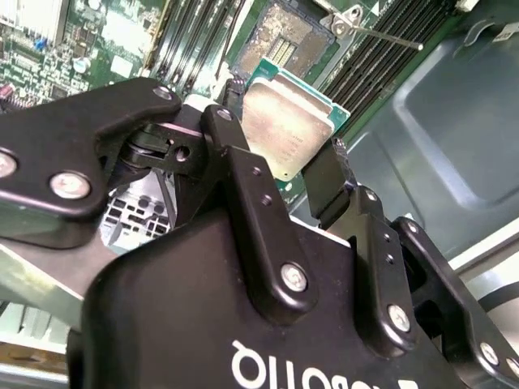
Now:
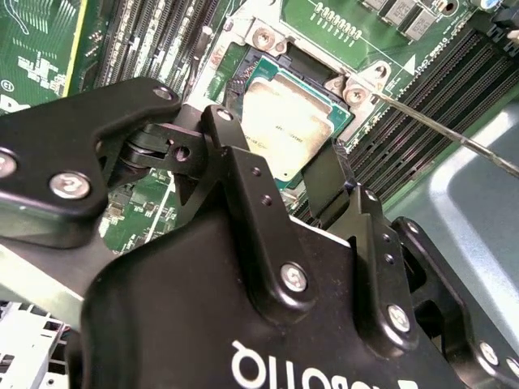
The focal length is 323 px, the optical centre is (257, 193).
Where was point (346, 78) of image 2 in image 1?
[333, 15]
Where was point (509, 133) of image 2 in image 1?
[443, 58]
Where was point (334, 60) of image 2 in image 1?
[325, 2]
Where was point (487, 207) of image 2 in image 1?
[426, 106]
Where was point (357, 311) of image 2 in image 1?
on the gripper
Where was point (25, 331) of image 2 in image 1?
hidden
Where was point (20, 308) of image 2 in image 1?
hidden
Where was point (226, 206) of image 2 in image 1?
on the gripper
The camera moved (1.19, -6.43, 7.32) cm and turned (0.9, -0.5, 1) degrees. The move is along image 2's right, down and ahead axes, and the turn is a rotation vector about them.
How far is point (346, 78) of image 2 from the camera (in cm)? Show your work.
Same point in image 1: (333, 15)
Lens distortion: small
Corrected for the turn = (333, 15) rotated by (-0.9, 0.5, -1) degrees = (332, 20)
Disparity in y = 20 - 78 = -58 px
Pixels from centre = 20 - 193 = -173 px
Depth = (focal length * move down - pixels from centre * move ahead) / disparity = (323 * (-6.43) - (-173) * 7.32) / (-58) = (-2076.89 - (-1266.36)) / (-58) = -810.53 / (-58) = 14.0 cm
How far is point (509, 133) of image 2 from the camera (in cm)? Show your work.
Same point in image 1: (443, 58)
Lens distortion: small
Corrected for the turn = (443, 58) rotated by (-0.9, 0.5, -1) degrees = (443, 60)
Disparity in y = 60 - 133 = -73 px
Pixels from centre = 60 - 193 = -133 px
Depth = (focal length * move down - pixels from centre * move ahead) / disparity = (323 * (-6.43) - (-133) * 7.32) / (-73) = (-2076.89 - (-973.56)) / (-73) = -1103.33 / (-73) = 15.1 cm
